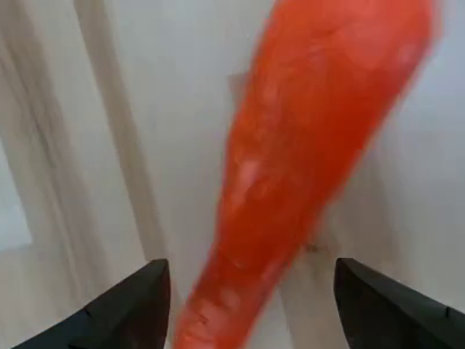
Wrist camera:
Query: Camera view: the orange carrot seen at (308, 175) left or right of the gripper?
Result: right
